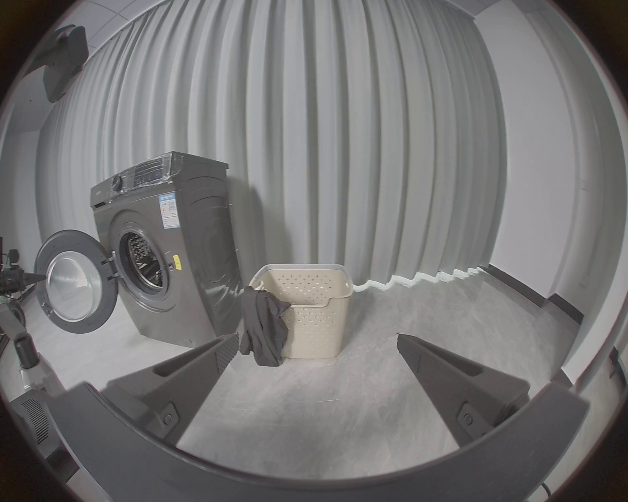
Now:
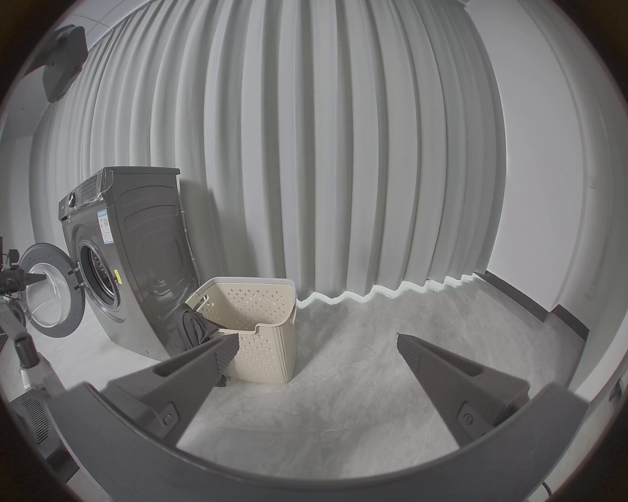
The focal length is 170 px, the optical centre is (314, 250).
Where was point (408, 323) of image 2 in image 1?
[426, 306]
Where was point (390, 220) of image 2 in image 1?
[409, 218]
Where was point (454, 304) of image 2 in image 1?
[463, 291]
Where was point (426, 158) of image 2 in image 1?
[440, 165]
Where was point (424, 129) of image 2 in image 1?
[439, 141]
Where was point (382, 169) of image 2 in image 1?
[405, 174]
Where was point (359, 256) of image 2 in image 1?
[383, 249]
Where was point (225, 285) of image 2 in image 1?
[277, 272]
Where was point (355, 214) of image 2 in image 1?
[381, 212]
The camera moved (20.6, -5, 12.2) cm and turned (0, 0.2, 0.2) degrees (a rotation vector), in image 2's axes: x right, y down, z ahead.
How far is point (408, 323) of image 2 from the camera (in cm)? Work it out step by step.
Match in image 1: (426, 306)
Lens distortion: too large to triangulate
Depth by eye ≈ 84.4 cm
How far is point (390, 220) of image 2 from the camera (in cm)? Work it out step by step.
Match in image 1: (409, 218)
Lens distortion: too large to triangulate
Depth by eye ≈ 97.6 cm
